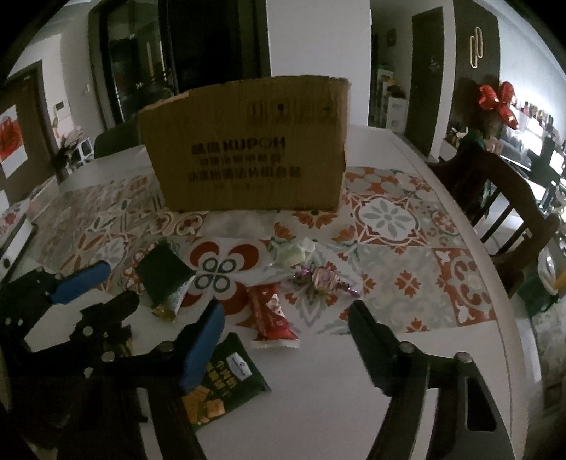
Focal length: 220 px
How far away does the spot at (403, 91) sit from the point where this was shot?

2381 mm.

How far does the camera sit from the spot at (436, 133)?

1824 mm.

I'd like to know which is nearer the camera: the spot at (435, 141) or the spot at (223, 279).

The spot at (223, 279).

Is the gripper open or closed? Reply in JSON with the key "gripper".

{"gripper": "open"}

How far away from the viewer does the boxy cardboard carton at (248, 145) sit?

200 mm.

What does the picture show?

A black robot gripper reaches over a table with a floral-patterned covering, where several small packaged items lie in front of a large cardboard box.

